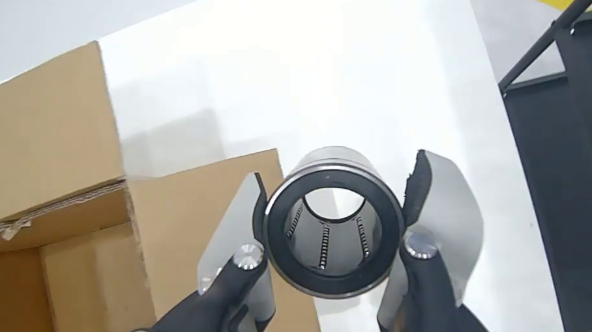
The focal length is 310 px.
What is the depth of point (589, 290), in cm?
82.2
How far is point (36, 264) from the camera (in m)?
0.42
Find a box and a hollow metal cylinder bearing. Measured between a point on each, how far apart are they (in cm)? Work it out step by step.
Box: at (44, 254), depth ≈ 42.5 cm
Hollow metal cylinder bearing: at (330, 257), depth ≈ 12.5 cm
Offset in the image plane ≈ 41.6 cm
Depth offset = 42.5 − 12.5 = 30.0 cm
Straight-line distance = √(offset in the image plane² + depth offset²) = √(41.6² + 30.0²) = 51.3 cm
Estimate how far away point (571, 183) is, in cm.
86.8
